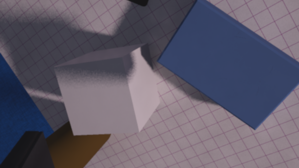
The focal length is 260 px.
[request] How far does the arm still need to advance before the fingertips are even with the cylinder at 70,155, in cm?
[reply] 6.2 cm
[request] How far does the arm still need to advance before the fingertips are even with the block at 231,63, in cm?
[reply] 7.9 cm
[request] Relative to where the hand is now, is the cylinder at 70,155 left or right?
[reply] Left
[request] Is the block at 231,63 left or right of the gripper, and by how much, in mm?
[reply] Right: 32 mm
